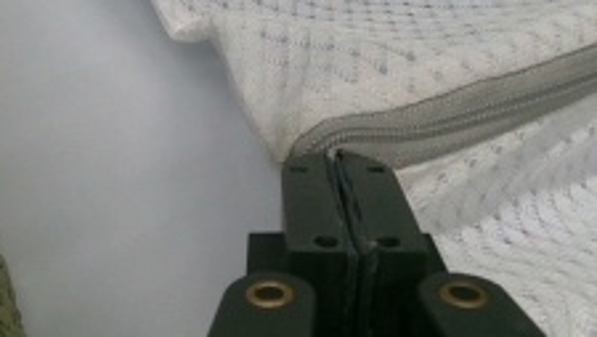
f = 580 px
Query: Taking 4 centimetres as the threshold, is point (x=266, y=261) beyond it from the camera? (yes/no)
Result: yes
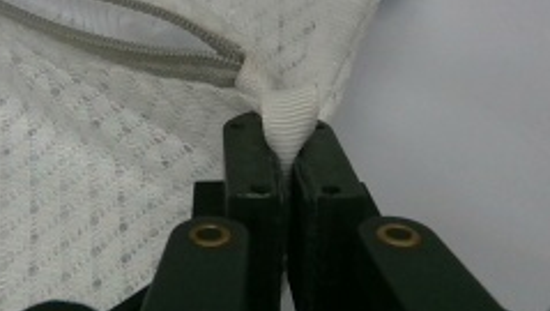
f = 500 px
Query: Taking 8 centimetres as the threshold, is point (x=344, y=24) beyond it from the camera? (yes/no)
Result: yes
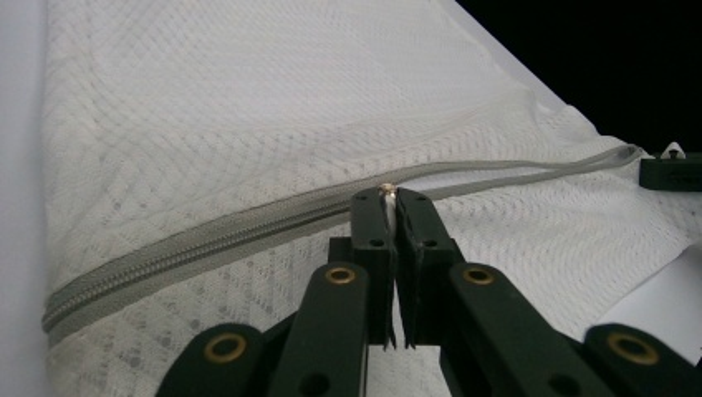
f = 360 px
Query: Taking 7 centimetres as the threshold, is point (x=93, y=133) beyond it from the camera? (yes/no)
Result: yes
